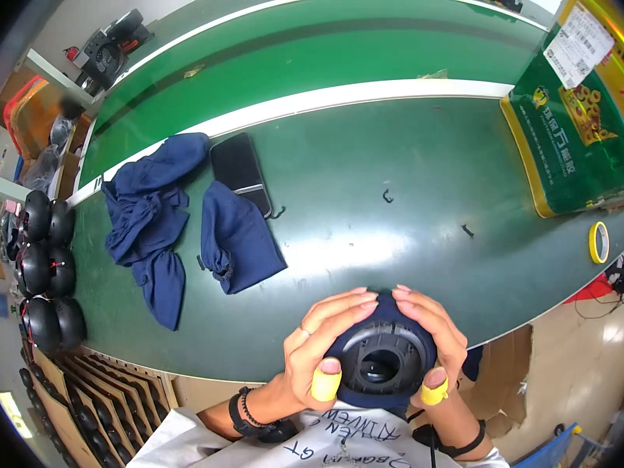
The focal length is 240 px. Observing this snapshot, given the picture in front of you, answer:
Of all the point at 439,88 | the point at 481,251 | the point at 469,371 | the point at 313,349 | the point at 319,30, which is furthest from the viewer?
the point at 469,371

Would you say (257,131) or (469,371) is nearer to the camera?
(257,131)

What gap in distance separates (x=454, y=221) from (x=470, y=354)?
3.134 ft

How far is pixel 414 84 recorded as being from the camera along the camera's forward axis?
319mm

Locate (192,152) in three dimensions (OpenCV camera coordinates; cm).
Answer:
(-18.9, -12.6, 32.9)

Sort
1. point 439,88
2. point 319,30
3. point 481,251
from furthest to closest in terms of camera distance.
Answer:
point 319,30 → point 439,88 → point 481,251

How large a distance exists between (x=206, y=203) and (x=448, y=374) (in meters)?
0.340

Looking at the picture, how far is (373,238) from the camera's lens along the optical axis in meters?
0.299

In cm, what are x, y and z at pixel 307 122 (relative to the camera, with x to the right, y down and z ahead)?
(-0.8, -16.8, 33.3)

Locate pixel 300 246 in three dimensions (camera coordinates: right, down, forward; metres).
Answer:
(-0.015, 0.016, 0.313)

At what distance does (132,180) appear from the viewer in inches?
11.73

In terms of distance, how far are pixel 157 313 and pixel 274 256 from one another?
0.779 feet

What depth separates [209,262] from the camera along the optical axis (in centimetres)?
28.1

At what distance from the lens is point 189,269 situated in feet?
1.095

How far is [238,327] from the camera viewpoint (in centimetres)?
30.8

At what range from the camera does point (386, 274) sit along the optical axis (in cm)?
29.1

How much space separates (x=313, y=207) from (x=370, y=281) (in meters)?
0.120

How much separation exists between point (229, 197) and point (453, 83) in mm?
428

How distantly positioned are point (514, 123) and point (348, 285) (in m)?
0.400

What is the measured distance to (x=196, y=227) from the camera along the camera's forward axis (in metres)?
0.343

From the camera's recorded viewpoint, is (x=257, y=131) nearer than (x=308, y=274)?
No

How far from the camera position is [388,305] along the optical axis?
21.0cm

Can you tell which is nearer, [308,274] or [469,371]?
[308,274]
